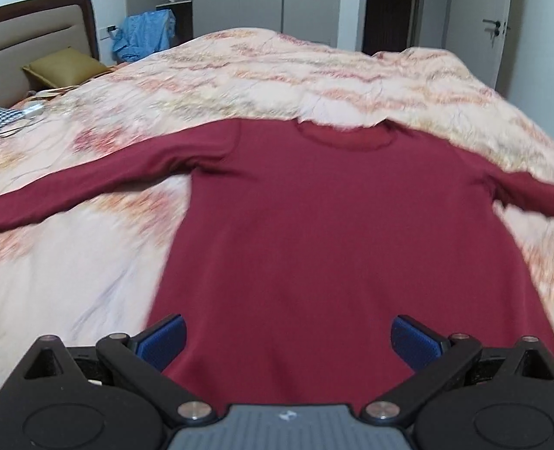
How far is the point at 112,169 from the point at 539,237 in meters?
0.594

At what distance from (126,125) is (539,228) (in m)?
0.746

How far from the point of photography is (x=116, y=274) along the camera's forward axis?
0.271m

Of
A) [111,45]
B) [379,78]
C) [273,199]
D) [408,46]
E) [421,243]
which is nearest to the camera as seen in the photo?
[421,243]

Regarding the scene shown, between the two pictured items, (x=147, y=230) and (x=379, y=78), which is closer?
(x=147, y=230)

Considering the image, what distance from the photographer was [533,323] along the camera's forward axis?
0.209 metres

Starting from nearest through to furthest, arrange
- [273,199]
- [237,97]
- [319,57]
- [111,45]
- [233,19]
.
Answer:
[273,199] < [237,97] < [319,57] < [111,45] < [233,19]

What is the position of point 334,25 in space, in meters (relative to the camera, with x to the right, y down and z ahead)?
(0.483, -1.771, 2.406)

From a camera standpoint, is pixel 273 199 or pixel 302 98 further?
pixel 302 98

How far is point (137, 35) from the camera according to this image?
2130 mm

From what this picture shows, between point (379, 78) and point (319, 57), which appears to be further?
point (319, 57)

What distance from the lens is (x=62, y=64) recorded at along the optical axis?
1260 millimetres

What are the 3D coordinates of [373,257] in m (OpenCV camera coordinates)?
(0.091, 0.030, 0.291)

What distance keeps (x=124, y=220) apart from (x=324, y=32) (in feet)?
9.123

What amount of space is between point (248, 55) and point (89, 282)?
1.254m

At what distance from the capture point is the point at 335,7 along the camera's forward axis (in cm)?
230.2

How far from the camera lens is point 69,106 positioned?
0.724m

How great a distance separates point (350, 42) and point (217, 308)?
2.914 metres

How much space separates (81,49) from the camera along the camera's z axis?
5.031 ft

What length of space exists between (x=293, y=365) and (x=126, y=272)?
0.580 ft

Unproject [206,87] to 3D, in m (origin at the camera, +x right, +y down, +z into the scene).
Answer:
(-0.186, -0.360, 0.772)

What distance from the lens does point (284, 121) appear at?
0.557 metres

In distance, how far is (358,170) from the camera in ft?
1.392
